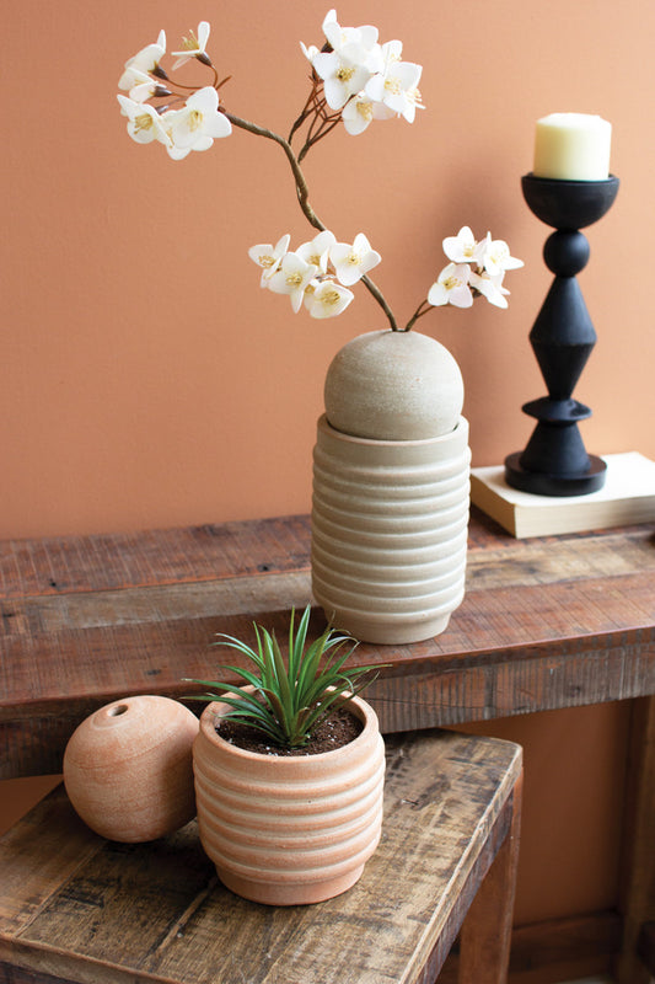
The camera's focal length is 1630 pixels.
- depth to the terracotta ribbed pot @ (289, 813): 1.2 metres
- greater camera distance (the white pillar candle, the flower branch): the white pillar candle
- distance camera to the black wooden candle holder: 1.6 metres
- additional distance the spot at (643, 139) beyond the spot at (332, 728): 0.5 metres
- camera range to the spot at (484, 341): 1.7 metres
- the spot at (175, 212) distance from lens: 1.6 metres
